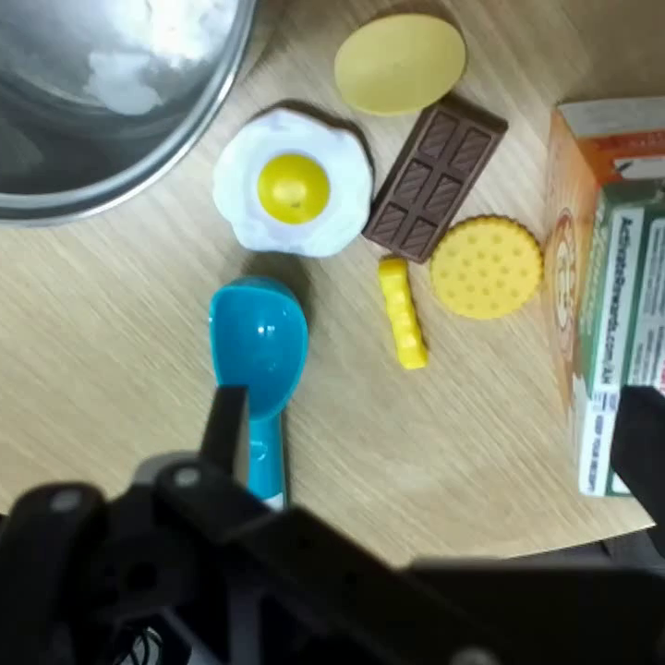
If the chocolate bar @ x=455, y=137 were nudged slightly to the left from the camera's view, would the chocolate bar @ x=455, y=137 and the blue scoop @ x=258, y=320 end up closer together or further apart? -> closer together
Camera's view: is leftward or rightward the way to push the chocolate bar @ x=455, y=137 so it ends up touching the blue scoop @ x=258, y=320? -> leftward
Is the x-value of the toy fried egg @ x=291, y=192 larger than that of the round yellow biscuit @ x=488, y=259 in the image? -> no
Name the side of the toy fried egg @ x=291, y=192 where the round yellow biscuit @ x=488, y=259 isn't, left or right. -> left
